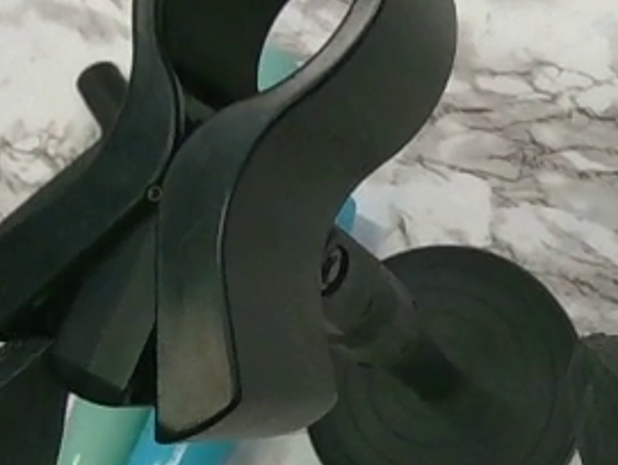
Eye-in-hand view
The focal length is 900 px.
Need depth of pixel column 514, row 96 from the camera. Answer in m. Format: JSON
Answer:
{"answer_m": 0.376}
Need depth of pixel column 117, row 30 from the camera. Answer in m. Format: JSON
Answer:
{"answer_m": 0.447}
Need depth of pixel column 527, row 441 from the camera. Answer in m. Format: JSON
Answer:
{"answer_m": 0.326}
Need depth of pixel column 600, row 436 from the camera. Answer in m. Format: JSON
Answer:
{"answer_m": 0.131}
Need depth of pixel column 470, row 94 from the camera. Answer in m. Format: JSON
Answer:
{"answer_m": 0.382}
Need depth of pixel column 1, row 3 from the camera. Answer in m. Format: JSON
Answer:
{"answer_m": 0.475}
